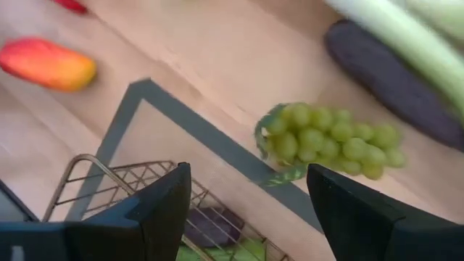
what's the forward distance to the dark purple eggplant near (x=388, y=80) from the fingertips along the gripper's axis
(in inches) 4.0in.
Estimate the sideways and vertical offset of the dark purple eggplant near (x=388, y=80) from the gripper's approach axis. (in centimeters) 12.0cm to the right, 2.8cm up.
